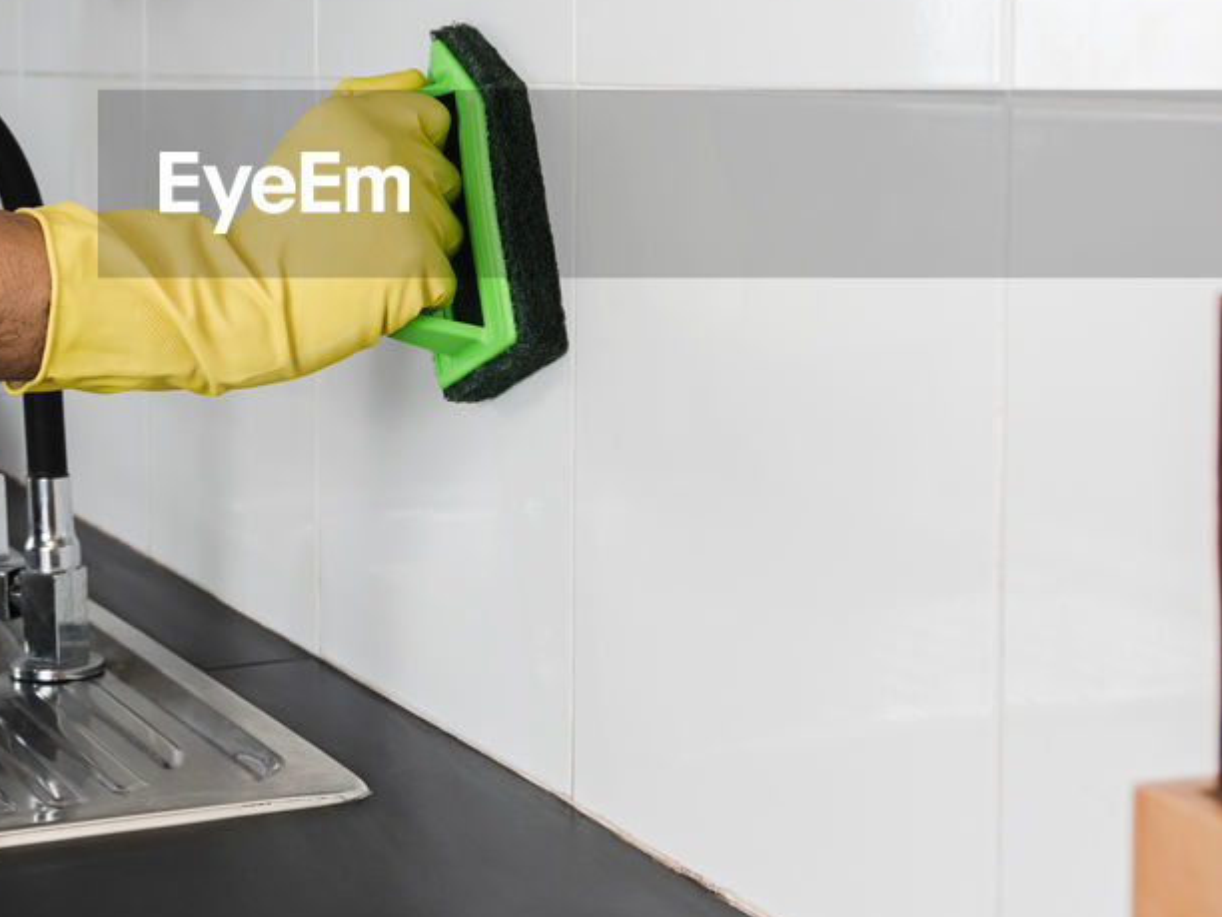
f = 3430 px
### Please estimate the real-world length of the green scrub brush, taking its longest visible dimension.
0.4 ft

### what is distance between the yellow rubber glove seen at x=258, y=266 and the green scrub brush seen at x=496, y=230
0.3 ft

### Let me know the depth of the green scrub brush.
4.1 ft

